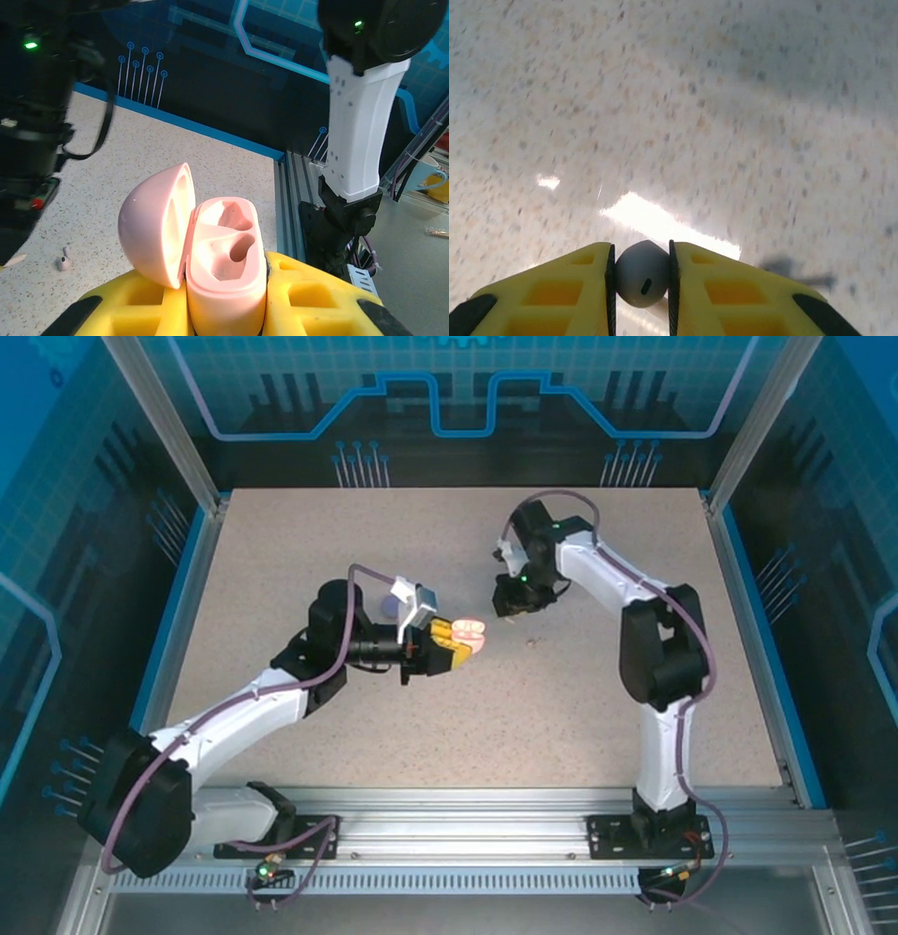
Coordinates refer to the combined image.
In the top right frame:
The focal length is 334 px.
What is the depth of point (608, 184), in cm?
17.1
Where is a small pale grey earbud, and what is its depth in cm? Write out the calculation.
Location: (642, 272)
Endpoints: (642, 241), (642, 307)
Size in the image = 307 - 241 = 66 px
Real size: about 1.6 cm
Depth = focal length * real size / size in the image = 334 * 1.6 / 66 = 8.1 cm
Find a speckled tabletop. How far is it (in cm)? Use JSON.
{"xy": [619, 56], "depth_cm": 15.1}
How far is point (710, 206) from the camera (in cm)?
15.5
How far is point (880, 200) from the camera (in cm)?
13.1
